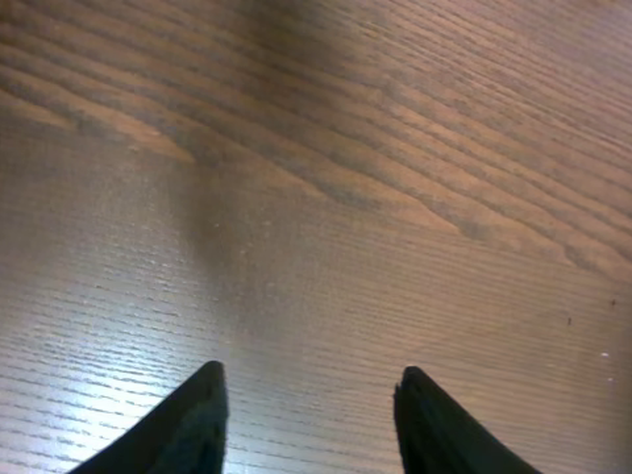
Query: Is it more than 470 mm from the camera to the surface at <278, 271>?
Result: No.
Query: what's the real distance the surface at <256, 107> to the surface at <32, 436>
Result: 201 mm.
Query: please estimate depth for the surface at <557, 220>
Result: 286 mm.
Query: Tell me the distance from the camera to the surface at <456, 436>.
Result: 64 mm.
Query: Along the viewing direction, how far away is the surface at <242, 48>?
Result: 232 mm.
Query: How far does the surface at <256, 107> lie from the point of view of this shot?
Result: 234 mm.
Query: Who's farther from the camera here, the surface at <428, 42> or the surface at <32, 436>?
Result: The surface at <428, 42>.
